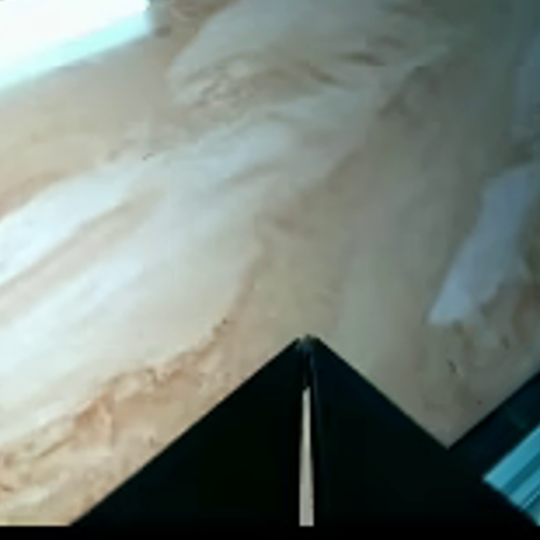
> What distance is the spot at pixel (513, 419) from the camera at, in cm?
Approx. 57.1 centimetres.
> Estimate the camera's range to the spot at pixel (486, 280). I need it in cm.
Approx. 58.8 centimetres.
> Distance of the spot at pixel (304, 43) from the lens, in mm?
Approx. 571 millimetres.
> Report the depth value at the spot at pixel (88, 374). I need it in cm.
Approx. 46.0 centimetres.
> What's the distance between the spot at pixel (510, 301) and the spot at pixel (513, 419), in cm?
Approx. 8.3 centimetres.
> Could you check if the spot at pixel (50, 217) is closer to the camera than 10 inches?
No.
